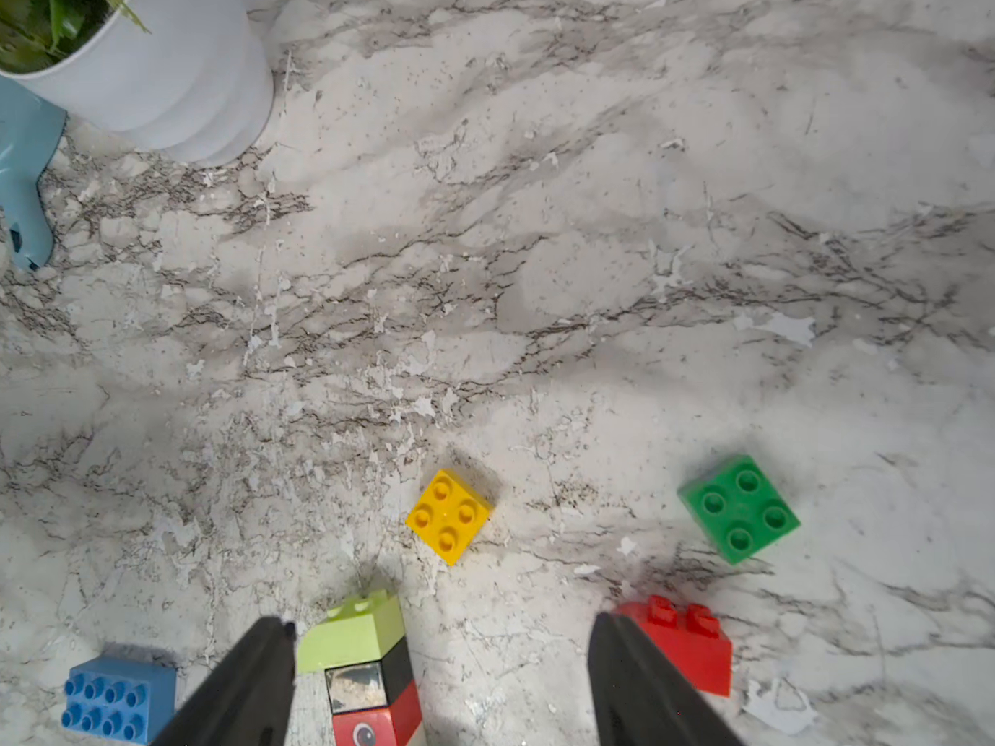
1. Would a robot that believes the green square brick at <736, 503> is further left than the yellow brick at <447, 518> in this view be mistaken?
yes
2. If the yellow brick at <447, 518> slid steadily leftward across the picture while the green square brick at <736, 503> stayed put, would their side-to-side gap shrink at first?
no
